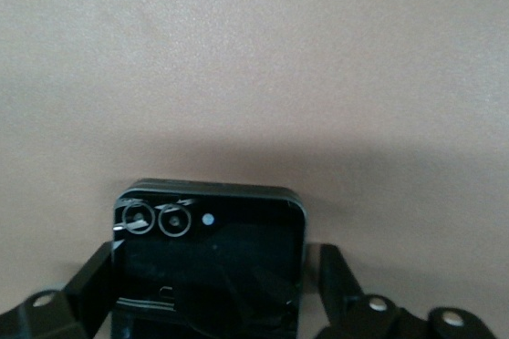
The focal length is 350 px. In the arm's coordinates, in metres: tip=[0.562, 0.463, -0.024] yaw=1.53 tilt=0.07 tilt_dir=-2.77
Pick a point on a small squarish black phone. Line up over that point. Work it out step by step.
Small squarish black phone: at (212, 262)
Spot straight below the gripper: (223, 254)
Gap right in the image ~ -0.001 m
Gap up in the image ~ 0.013 m (measured in the arm's xy plane; from this camera angle, the point appears below the landing spot)
Image right, in the arm's axes = (cos(yaw), sin(yaw)) = (cos(1.53), sin(1.53)) = (0.041, 0.999)
Image up, in the arm's axes = (-sin(yaw), cos(yaw)) = (-0.999, 0.041)
Move = gap right * image right + gap up * image up = -0.001 * (0.041, 0.999) + 0.013 * (-0.999, 0.041) = (-0.013, 0.000) m
New position = tip + move = (0.562, 0.463) + (-0.013, 0.000) = (0.549, 0.463) m
Length of the move = sqrt((-0.013)**2 + 0.000**2) = 0.013 m
Already lined up (within 0.02 m)? 0.013 < 0.02, so yes
